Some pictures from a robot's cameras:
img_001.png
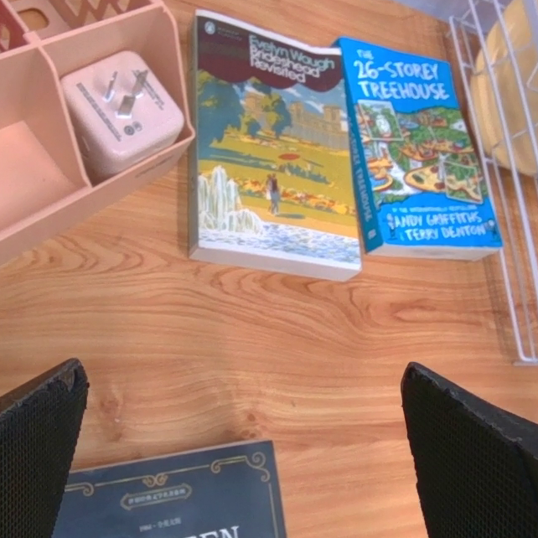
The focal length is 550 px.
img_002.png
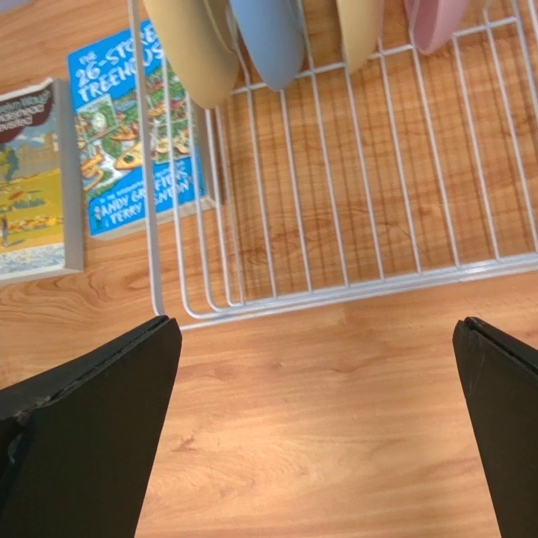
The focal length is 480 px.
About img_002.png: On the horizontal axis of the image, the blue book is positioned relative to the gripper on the left.
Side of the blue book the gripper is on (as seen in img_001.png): left
